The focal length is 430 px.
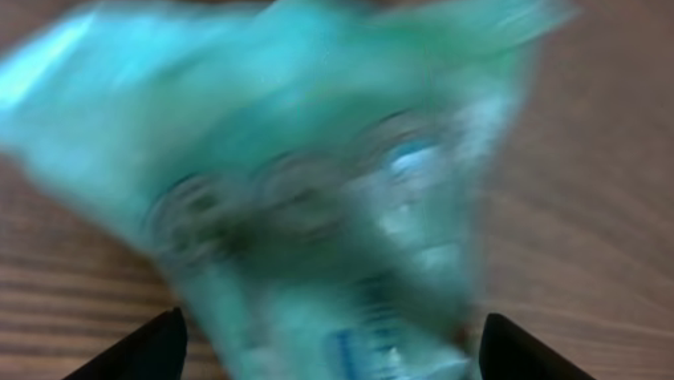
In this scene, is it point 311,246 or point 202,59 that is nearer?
point 202,59

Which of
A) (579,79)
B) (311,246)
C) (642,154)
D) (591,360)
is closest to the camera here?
(311,246)

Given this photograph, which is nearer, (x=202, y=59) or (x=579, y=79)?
(x=202, y=59)

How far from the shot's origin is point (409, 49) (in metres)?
0.094

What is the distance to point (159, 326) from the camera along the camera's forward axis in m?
0.083

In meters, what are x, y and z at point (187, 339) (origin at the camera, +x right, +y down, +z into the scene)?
(-0.038, 0.038, 0.109)

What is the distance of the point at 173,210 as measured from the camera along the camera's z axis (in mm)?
88

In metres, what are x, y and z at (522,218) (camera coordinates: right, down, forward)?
(0.060, 0.009, 0.139)

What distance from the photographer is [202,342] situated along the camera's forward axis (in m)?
0.111

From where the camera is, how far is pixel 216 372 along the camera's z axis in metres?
0.117

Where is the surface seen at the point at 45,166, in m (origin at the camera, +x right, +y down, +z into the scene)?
(-0.054, -0.004, 0.079)

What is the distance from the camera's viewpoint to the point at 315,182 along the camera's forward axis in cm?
9.4

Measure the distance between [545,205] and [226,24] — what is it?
114 mm

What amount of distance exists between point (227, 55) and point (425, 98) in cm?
4.6

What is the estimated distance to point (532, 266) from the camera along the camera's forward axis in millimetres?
153

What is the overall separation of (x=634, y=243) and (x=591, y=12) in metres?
0.104

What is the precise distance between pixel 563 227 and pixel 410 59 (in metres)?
0.093

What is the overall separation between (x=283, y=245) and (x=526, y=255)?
92 millimetres

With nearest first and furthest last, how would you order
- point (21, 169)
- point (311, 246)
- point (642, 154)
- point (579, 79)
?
point (21, 169), point (311, 246), point (579, 79), point (642, 154)

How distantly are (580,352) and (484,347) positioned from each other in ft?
0.440

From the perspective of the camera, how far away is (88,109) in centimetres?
7.6

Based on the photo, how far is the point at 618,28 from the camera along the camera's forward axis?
0.394 feet
